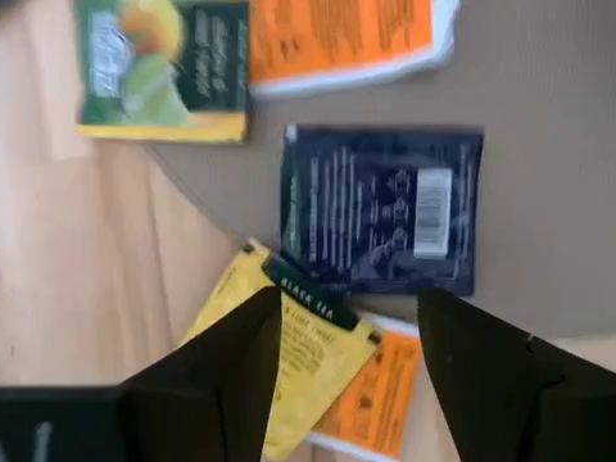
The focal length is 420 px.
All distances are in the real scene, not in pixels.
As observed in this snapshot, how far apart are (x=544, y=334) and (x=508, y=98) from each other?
90 millimetres

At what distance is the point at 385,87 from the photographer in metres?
0.157

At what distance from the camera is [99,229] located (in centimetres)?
18.8

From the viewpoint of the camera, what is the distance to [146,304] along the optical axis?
0.187 m

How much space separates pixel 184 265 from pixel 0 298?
9.8cm

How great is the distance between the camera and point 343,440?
17.4 centimetres

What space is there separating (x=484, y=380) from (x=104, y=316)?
0.571 ft

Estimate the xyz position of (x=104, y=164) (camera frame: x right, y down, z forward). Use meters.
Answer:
(-0.090, -0.029, 0.184)

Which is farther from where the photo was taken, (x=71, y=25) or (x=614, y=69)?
(x=71, y=25)

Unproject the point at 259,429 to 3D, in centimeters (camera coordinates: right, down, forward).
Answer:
(-1.0, 3.9, 8.2)

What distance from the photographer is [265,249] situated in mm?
165

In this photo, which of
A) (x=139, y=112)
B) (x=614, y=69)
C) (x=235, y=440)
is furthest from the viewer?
(x=139, y=112)

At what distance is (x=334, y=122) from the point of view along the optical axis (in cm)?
16.2

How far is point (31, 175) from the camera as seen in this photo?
0.626ft

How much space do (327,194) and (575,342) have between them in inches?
4.34

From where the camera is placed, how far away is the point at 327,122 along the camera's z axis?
0.163 m

